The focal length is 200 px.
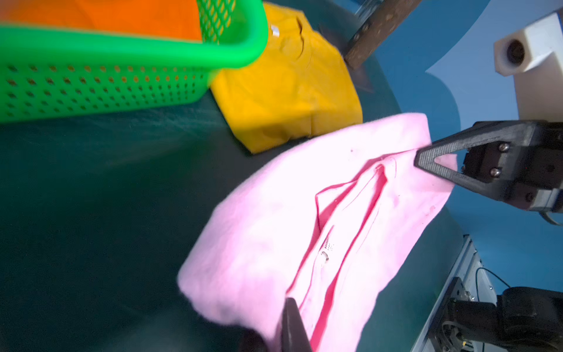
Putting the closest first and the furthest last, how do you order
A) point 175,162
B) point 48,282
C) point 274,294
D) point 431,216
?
point 274,294, point 48,282, point 175,162, point 431,216

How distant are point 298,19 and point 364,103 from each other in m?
0.20

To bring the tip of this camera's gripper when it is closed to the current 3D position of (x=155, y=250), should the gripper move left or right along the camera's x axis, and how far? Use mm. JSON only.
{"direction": "left", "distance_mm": 99}

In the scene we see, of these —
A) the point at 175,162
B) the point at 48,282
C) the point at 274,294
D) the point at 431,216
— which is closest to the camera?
the point at 274,294

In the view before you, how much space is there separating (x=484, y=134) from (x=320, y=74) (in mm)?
235

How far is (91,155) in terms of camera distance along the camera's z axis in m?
0.15

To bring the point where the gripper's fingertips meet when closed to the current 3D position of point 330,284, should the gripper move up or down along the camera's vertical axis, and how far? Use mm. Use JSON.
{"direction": "down", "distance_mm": 23}

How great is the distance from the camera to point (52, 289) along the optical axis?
12.4cm

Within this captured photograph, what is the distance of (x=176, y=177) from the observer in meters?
0.18

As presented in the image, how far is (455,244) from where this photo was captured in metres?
0.49

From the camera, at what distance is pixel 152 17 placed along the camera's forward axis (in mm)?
170

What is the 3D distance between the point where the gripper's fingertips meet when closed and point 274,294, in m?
0.02

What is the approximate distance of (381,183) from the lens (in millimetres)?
185

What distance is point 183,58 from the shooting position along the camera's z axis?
119 millimetres

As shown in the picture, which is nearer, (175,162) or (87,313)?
(87,313)

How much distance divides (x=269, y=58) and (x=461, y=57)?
519 mm

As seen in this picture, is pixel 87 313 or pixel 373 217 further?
pixel 373 217

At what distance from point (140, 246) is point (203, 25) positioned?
207mm

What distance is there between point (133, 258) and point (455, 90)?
0.72m

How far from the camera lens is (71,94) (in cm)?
12.8

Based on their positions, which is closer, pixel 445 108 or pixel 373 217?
pixel 373 217

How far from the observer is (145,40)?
106mm

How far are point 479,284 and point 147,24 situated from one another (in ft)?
2.59

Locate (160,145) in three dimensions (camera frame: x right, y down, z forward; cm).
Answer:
(-10.9, -3.2, 18.1)

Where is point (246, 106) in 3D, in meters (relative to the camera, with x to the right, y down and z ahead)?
(-0.038, -0.083, 0.229)

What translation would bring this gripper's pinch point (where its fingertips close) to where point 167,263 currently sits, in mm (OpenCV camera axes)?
(-91, 11, 64)

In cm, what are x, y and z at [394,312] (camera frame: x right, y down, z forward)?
(17.4, 18.3, 29.6)
